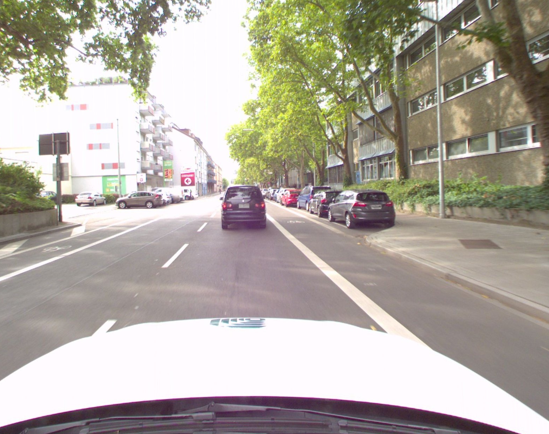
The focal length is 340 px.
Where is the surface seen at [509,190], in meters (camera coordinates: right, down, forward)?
(8.23, -0.99, 13.26)

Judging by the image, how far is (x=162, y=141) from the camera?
6229 centimetres

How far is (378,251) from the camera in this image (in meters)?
8.75

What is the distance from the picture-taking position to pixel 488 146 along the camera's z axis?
66.5 ft

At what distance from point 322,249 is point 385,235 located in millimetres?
2602

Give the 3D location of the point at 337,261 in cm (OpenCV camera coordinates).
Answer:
(127, 90, 756)

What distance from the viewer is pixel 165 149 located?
65.6 metres

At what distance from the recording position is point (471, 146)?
21.7 metres

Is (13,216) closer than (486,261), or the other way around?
(486,261)

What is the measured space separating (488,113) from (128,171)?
41.2 metres

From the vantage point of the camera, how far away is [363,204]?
512 inches

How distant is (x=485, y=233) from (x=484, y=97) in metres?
13.5

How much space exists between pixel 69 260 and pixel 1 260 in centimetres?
229

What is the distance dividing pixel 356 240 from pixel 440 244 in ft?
8.07

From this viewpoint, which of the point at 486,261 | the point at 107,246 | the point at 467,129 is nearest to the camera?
the point at 486,261

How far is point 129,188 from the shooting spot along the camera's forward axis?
1803 inches

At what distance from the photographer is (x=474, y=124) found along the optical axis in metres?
20.8

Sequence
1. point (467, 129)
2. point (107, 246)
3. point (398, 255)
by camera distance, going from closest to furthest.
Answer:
1. point (398, 255)
2. point (107, 246)
3. point (467, 129)

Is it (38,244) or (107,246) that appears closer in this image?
(107,246)

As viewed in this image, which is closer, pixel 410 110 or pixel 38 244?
pixel 38 244

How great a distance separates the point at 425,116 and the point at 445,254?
21.0m

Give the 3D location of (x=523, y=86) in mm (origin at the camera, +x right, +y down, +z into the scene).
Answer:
(7442, -3960, 11063)

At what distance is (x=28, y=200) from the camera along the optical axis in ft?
45.6
